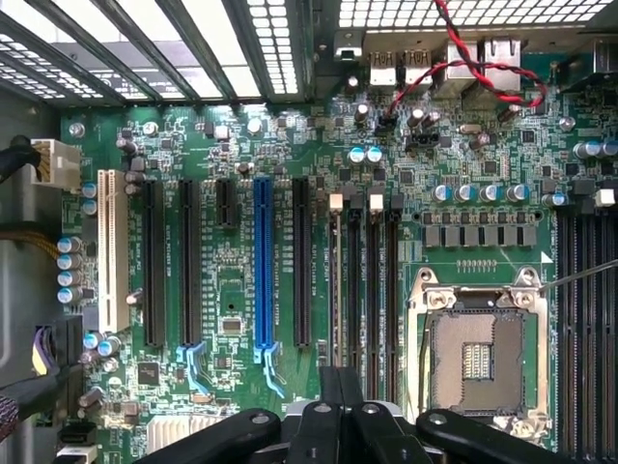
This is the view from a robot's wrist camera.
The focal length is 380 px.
Which of the point at x=92, y=73 or the point at x=557, y=277 is the shorter distance from the camera?
Answer:
The point at x=92, y=73 is closer.
Pick the nearer of the point at x=566, y=66 and the point at x=306, y=68.
Answer:
That's the point at x=306, y=68.
Compute the depth of the empty chip socket at x=478, y=359 in camera coordinates. In inches, please. No need to be exact.
Answer:
Close to 8 in.
The point at x=125, y=44 nearer to the lens than the green board at x=240, y=291?
Answer:
Yep.
How far does the camera sit from the point at x=65, y=112? In inches, please. No need to be exact.
Answer:
The depth is 8 in.
How far is the empty chip socket at x=478, y=359 to the point at x=65, y=112? In inches, please. No need to be exact.
Answer:
Looks like 11 in.
What's the camera depth reading for the point at x=530, y=339? In inches, please. No need to be exact.
Answer:
Roughly 8 in.
